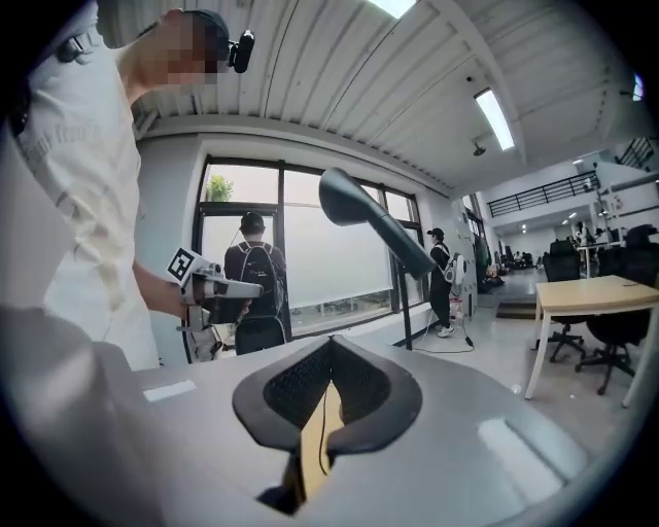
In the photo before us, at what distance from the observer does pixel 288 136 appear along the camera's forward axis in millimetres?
1499

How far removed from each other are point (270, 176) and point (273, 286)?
5.010 feet

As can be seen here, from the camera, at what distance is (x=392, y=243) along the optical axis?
10.15 inches

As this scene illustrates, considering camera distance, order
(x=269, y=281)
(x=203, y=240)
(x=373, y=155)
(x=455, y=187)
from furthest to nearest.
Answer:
1. (x=455, y=187)
2. (x=373, y=155)
3. (x=203, y=240)
4. (x=269, y=281)

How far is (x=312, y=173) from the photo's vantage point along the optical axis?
6.585 ft

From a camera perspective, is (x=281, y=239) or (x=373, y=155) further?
(x=373, y=155)

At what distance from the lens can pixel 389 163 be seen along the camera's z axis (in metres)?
2.120

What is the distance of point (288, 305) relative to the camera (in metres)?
1.690

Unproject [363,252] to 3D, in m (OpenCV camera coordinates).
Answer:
(0.482, -0.111, 2.242)

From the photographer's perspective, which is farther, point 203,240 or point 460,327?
point 460,327

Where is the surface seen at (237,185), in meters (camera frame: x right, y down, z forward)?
(-1.124, -0.894, 1.592)

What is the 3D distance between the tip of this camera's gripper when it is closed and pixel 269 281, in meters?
0.969

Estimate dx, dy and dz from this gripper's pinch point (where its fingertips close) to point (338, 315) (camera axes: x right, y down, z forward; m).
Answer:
(0.100, 0.670, 1.853)

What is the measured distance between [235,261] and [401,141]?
8.451 ft

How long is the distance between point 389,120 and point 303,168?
1.298 meters

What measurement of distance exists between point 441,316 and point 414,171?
99.65 inches

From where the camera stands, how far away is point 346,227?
2169 millimetres

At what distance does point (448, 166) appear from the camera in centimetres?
226.7

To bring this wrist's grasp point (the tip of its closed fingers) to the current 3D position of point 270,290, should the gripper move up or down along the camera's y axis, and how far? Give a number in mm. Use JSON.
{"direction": "down", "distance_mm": 147}

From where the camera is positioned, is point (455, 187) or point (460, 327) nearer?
point (460, 327)

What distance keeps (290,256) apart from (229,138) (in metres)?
1.551

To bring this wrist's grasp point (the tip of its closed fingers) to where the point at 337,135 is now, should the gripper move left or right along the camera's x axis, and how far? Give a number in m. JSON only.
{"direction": "right", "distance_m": 0.088}

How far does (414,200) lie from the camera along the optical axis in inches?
114.66

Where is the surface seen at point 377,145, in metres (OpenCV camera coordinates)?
(0.686, -1.704, 1.949)

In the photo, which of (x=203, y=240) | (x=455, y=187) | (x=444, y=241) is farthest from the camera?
(x=455, y=187)

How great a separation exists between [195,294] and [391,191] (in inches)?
122.27

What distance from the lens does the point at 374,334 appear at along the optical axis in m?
1.741
